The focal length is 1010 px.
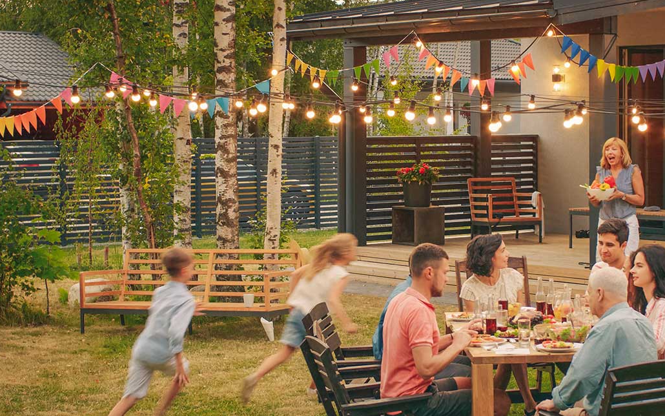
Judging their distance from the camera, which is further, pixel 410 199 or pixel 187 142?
pixel 410 199

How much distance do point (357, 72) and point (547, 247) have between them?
11.7 feet

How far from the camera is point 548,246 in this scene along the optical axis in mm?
14098

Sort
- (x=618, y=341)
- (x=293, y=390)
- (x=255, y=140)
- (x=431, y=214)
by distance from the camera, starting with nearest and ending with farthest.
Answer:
1. (x=618, y=341)
2. (x=293, y=390)
3. (x=431, y=214)
4. (x=255, y=140)

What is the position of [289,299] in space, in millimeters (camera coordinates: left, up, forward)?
(306, -653, 7246)

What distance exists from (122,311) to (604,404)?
635cm

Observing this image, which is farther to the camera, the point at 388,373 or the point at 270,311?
the point at 270,311

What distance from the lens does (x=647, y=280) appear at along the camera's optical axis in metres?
5.45

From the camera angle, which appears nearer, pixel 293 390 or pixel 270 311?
pixel 293 390

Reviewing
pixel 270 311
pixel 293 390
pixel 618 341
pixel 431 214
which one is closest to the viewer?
pixel 618 341

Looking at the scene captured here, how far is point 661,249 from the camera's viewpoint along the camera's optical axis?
17.9 ft

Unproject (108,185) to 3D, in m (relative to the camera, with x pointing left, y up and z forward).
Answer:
(4.18, 0.43, 18.99)

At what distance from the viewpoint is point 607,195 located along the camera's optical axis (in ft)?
29.1

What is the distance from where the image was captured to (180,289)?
631cm

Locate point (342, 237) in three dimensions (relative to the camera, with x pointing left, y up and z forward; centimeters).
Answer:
(-7, -21, 728)

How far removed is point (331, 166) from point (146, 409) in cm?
1434

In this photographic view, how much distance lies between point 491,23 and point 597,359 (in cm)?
762

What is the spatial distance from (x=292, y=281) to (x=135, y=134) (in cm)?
447

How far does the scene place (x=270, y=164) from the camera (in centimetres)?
1206

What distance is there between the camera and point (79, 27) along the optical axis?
12578 millimetres

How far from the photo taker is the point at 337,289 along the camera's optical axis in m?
7.12

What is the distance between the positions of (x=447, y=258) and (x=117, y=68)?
6753mm

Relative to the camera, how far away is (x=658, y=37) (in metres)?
14.1
